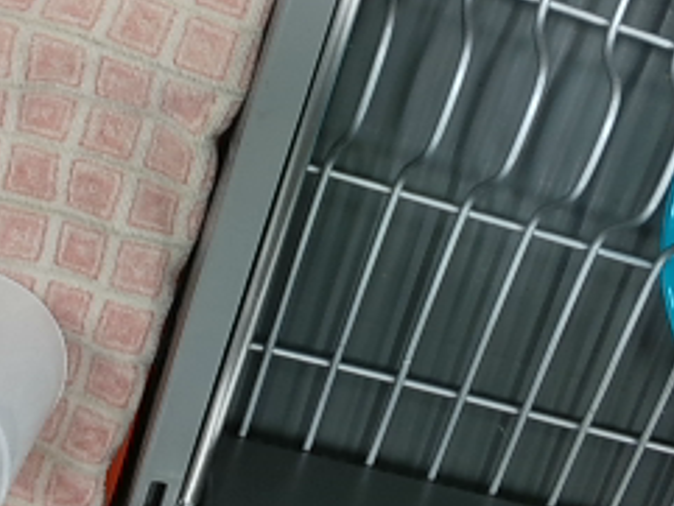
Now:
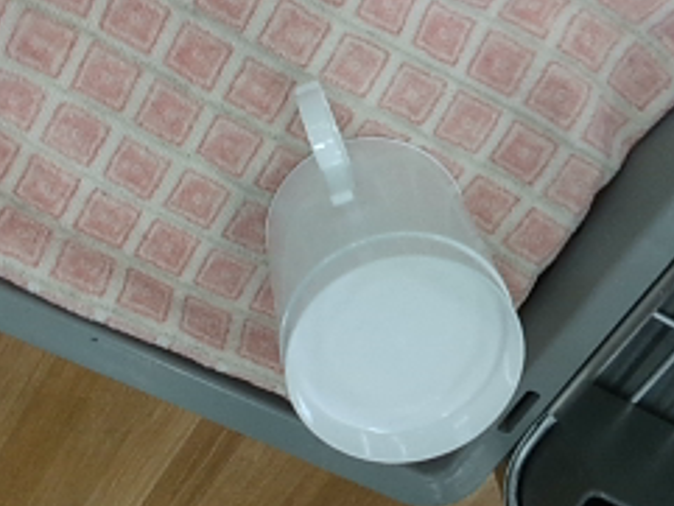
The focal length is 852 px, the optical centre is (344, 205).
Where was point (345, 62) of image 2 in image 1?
out of view
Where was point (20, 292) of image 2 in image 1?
out of view
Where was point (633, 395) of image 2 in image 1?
[370, 457]
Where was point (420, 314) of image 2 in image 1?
out of view
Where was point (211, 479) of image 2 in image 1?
out of view
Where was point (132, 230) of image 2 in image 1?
out of view
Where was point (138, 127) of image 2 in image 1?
out of view
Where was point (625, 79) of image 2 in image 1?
[161, 159]
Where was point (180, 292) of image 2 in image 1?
out of view
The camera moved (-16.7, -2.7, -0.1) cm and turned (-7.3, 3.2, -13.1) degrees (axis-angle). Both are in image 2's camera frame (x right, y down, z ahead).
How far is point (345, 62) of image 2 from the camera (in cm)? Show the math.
Match in image 1: out of view, so can't triangulate
Depth by eye ≈ 27.3 cm
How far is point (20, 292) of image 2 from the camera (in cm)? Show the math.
Match in image 1: out of view, so can't triangulate
Depth by eye ≈ 27.9 cm
